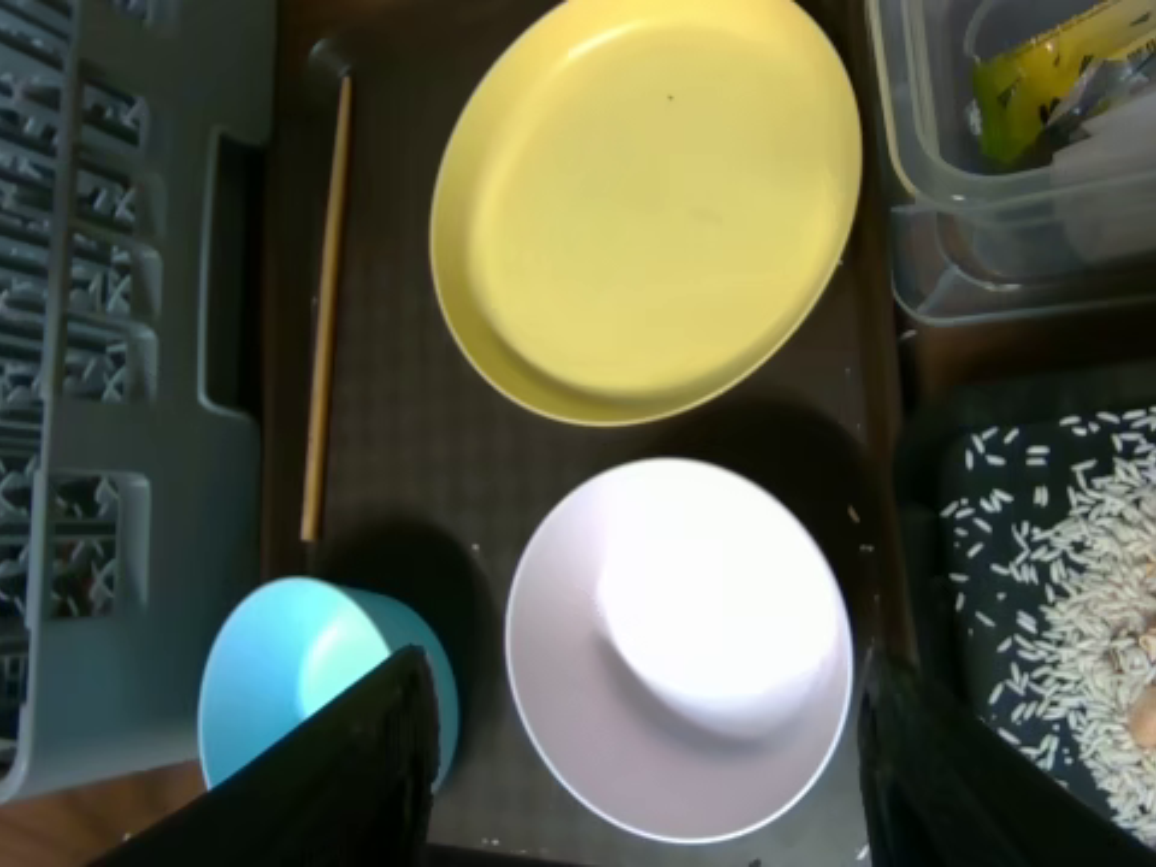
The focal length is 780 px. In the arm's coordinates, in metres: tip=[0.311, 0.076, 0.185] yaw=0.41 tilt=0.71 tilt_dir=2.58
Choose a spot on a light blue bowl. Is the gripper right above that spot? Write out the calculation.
Light blue bowl: at (311, 634)
Where the gripper would land: (884, 604)
Error right in the image ~ -0.250 m
Error up in the image ~ -0.024 m
Image right, in the arm's axes = (cos(yaw), sin(yaw)) = (cos(0.41), sin(0.41)) = (0.917, 0.399)
Image up, in the arm's axes = (-sin(yaw), cos(yaw)) = (-0.399, 0.917)
Move = error right * image right + error up * image up = -0.250 * (0.917, 0.399) + (-0.024) * (-0.399, 0.917) = (-0.220, -0.122) m
New position = tip + move = (0.311, 0.076) + (-0.220, -0.122) = (0.091, -0.046) m
Distance to move = sqrt((-0.220)**2 + (-0.122)**2) = 0.252 m
Lined up (within 0.02 m)? 0.252 >= 0.02, so no
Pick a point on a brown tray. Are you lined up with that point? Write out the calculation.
Brown tray: at (456, 468)
Where the gripper would land: (884, 604)
Error right in the image ~ -0.183 m
Error up in the image ~ 0.051 m
Image right, in the arm's axes = (cos(yaw), sin(yaw)) = (cos(0.41), sin(0.41)) = (0.917, 0.399)
Image up, in the arm's axes = (-sin(yaw), cos(yaw)) = (-0.399, 0.917)
Move = error right * image right + error up * image up = -0.183 * (0.917, 0.399) + 0.051 * (-0.399, 0.917) = (-0.188, -0.026) m
New position = tip + move = (0.311, 0.076) + (-0.188, -0.026) = (0.123, 0.050) m
Distance to move = sqrt((-0.188)**2 + (-0.026)**2) = 0.190 m
Lined up (within 0.02 m)? 0.190 >= 0.02, so no
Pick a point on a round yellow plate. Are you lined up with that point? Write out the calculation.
Round yellow plate: at (649, 181)
Where the gripper would land: (884, 604)
Error right in the image ~ -0.087 m
Error up in the image ~ 0.166 m
Image right, in the arm's axes = (cos(yaw), sin(yaw)) = (cos(0.41), sin(0.41)) = (0.917, 0.399)
Image up, in the arm's axes = (-sin(yaw), cos(yaw)) = (-0.399, 0.917)
Move = error right * image right + error up * image up = -0.087 * (0.917, 0.399) + 0.166 * (-0.399, 0.917) = (-0.146, 0.118) m
New position = tip + move = (0.311, 0.076) + (-0.146, 0.118) = (0.165, 0.194) m
Distance to move = sqrt((-0.146)**2 + 0.118**2) = 0.188 m
Lined up (within 0.02 m)? 0.188 >= 0.02, so no
